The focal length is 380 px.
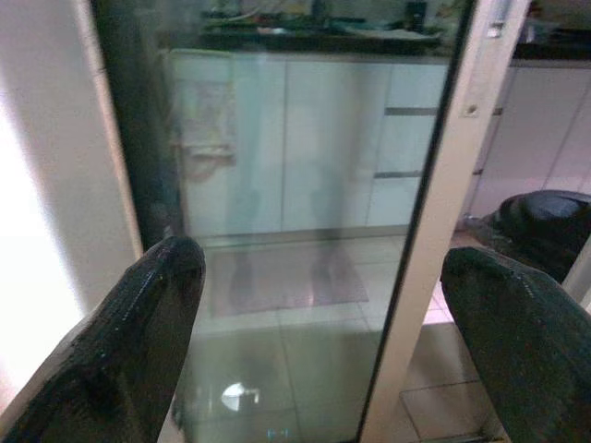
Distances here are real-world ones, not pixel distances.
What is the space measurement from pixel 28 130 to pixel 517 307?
0.858ft

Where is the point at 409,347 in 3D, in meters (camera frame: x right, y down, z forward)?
(0.209, 0.234, 0.712)

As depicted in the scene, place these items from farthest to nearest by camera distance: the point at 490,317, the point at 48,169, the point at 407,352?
the point at 407,352, the point at 48,169, the point at 490,317

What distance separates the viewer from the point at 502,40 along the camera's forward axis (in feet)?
1.325

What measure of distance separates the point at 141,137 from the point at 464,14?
365 millimetres

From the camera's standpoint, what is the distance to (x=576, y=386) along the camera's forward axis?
60 millimetres

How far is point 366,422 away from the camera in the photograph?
82.7cm

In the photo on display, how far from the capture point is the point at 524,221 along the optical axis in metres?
0.910

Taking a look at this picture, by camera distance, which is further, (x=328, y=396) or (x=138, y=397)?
(x=328, y=396)

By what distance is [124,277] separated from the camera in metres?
0.081

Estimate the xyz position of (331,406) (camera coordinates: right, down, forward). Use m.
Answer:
(0.074, 0.405, 0.836)

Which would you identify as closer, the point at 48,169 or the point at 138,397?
the point at 138,397

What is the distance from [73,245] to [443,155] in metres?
0.412

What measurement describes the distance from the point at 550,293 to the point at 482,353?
23 millimetres

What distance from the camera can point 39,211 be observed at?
0.237 m

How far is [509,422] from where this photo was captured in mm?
76

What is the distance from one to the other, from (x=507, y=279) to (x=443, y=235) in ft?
1.630

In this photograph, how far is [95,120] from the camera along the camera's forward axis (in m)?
0.323

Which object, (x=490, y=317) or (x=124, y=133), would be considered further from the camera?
(x=124, y=133)

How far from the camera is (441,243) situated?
0.553 meters

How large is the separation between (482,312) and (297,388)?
819 millimetres

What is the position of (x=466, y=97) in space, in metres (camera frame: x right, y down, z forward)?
(0.194, -0.145, 0.434)

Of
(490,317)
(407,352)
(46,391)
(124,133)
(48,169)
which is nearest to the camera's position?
(46,391)
